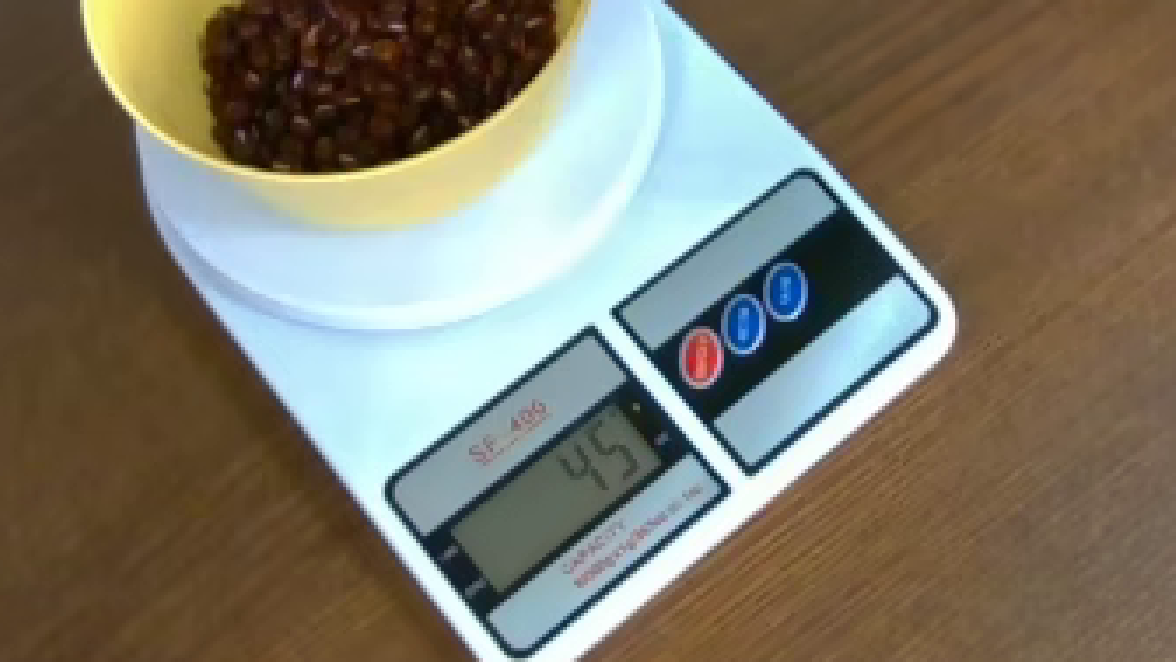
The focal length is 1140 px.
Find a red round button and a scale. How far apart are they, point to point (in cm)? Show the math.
Red round button: pixel (701, 348), depth ≈ 29.4 cm
Scale: pixel (568, 366), depth ≈ 29.1 cm
Gap across the image ≈ 3.4 cm
Depth gap = 29.4 − 29.1 = 0.3 cm
Straight-line distance = √(gap across the image² + depth gap²) = √(3.4² + 0.3²) = 3.4 cm
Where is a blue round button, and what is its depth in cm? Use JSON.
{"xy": [785, 278], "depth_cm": 29.9}
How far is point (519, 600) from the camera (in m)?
0.277
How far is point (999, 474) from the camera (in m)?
0.300
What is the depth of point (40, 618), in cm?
29.8
